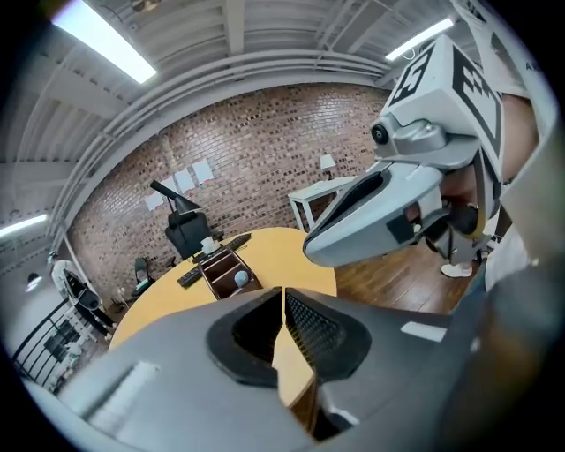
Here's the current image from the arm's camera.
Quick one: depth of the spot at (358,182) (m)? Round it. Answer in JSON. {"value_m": 0.1}
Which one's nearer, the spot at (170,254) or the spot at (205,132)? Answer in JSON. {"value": "spot at (205,132)"}
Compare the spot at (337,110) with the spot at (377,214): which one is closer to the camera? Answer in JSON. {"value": "spot at (377,214)"}
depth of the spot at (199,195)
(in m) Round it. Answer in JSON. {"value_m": 1.6}
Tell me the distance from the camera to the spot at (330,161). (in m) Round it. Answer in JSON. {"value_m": 1.7}
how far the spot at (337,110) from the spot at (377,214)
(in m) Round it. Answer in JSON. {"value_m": 2.6}
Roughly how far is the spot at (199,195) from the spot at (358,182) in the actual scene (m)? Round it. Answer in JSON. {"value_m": 2.0}
